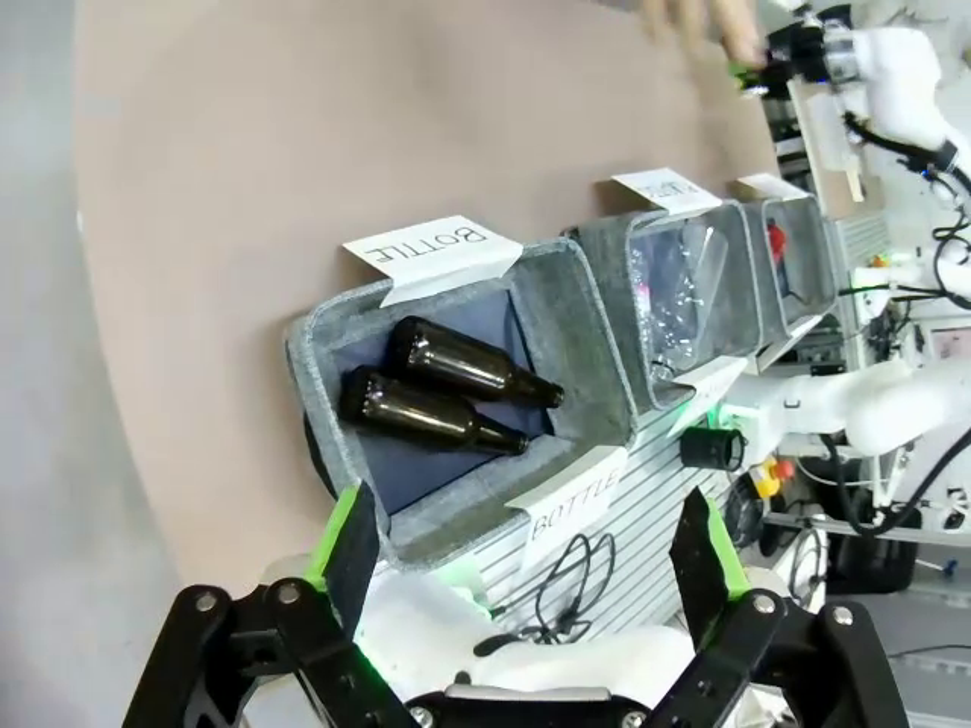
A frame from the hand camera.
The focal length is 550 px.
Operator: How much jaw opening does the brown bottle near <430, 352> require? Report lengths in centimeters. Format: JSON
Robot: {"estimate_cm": 5.1}
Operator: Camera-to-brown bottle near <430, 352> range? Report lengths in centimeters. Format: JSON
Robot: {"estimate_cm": 48.3}
